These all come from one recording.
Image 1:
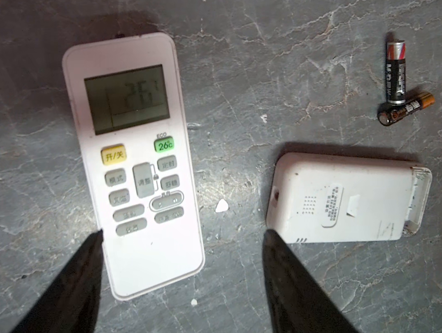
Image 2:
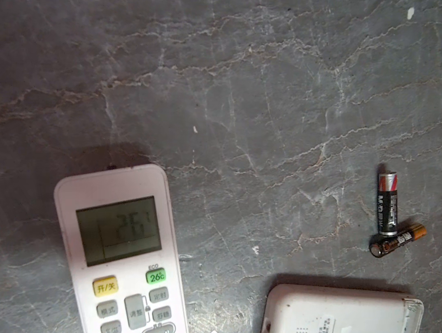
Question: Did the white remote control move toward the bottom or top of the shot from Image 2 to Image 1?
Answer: top

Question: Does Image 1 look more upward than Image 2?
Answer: no

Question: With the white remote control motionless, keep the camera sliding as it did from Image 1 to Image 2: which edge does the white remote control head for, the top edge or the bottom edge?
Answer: the bottom edge

